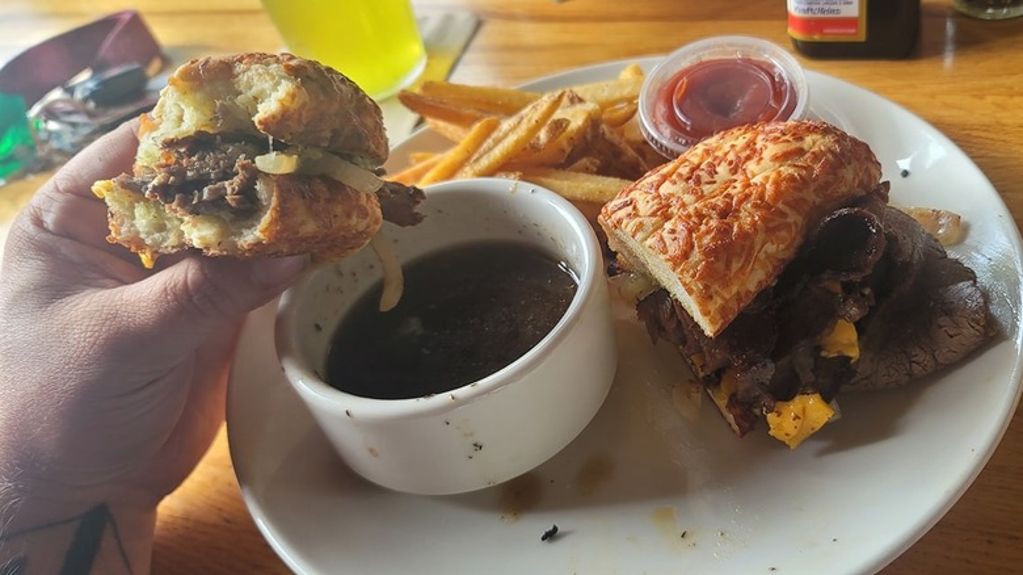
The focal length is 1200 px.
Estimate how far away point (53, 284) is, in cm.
41.2
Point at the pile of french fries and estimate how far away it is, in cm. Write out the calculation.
Pixel: (535, 135)
Opposite edges: (399, 99), (664, 159)
Size in the image = √((664 - 399)² + (159 - 99)²) = 272 px
Real size ≈ 10.5 cm
Distance from the camera = focal length × real size / size in the image = 1200 × 10.5 / 272 = 46.3 cm
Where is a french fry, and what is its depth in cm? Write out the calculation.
Pixel: (480, 96)
Opposite edges: (419, 88), (538, 99)
Size in the image = √((538 - 419)² + (99 - 88)²) = 120 px
Real size ≈ 5.0 cm
Distance from the camera = focal length × real size / size in the image = 1200 × 5.0 / 120 = 50.0 cm
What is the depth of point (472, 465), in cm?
37.2
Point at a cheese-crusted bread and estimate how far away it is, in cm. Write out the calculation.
Pixel: (735, 210)
Opposite edges: (630, 268), (866, 145)
Size in the image = √((866 - 630)² + (268 - 145)²) = 266 px
Real size ≈ 8.2 cm
Distance from the camera = focal length × real size / size in the image = 1200 × 8.2 / 266 = 37.0 cm
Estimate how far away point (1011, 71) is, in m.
0.49
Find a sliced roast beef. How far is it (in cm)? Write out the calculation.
Pixel: (832, 289)
Opposite edges: (682, 355), (973, 278)
Size in the image = √((973 - 682)² + (355 - 278)²) = 301 px
Real size ≈ 9.4 cm
Distance from the camera = focal length × real size / size in the image = 1200 × 9.4 / 301 = 37.5 cm
